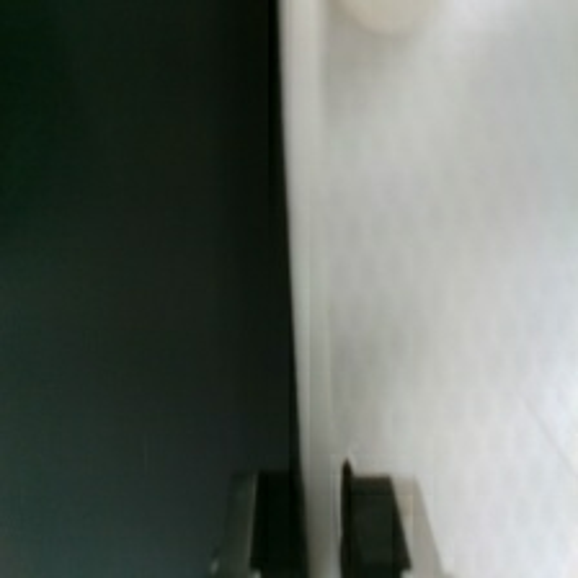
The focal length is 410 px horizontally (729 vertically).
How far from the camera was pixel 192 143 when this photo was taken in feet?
0.386

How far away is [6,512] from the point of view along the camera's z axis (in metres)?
0.126

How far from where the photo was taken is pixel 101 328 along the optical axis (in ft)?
0.401

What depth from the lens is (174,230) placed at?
119mm

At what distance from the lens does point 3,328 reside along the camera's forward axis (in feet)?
0.399

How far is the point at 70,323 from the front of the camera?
0.122 m

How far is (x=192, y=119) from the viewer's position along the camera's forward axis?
0.117 metres

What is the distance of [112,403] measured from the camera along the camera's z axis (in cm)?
12.4
